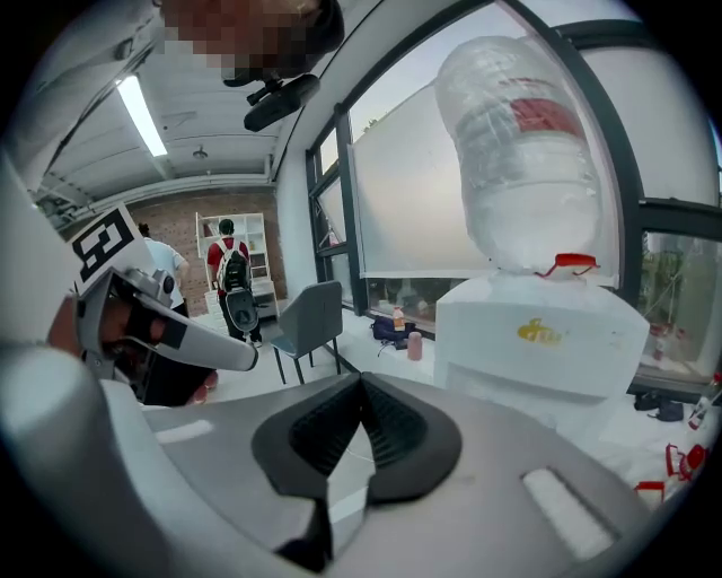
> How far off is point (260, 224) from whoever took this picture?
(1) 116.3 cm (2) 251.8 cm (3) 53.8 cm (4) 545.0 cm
(2) 251.8 cm
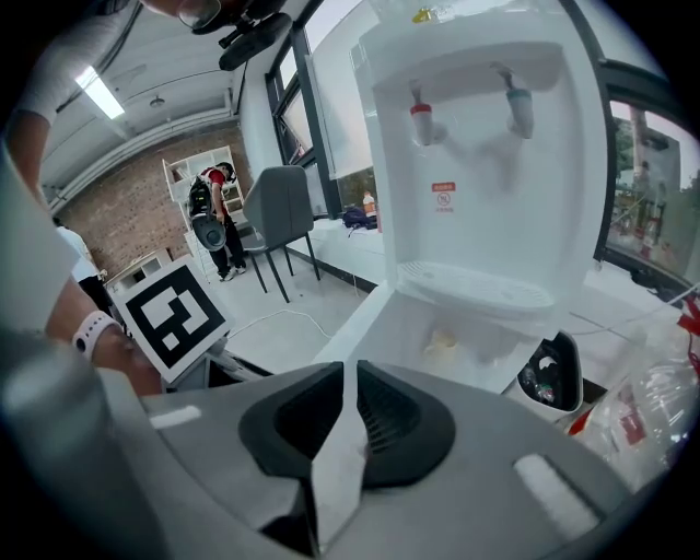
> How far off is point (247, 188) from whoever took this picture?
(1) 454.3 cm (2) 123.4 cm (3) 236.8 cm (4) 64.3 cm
(3) 236.8 cm
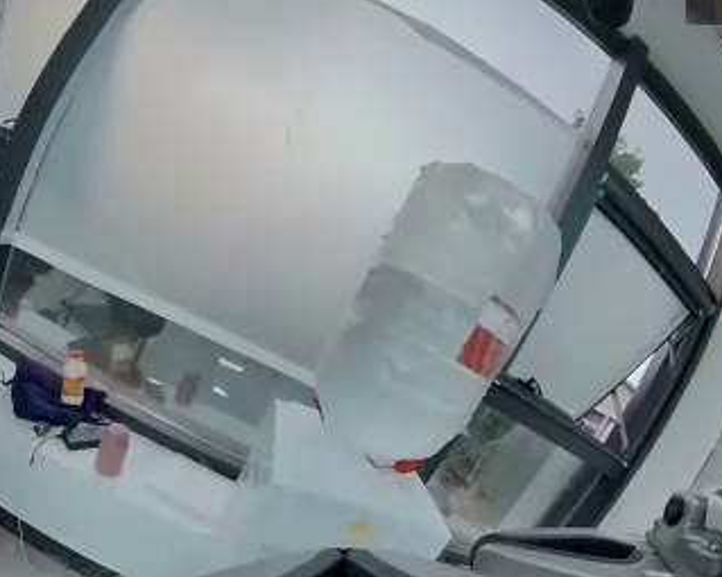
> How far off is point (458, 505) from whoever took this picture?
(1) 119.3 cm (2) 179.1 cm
(1) 119.3 cm
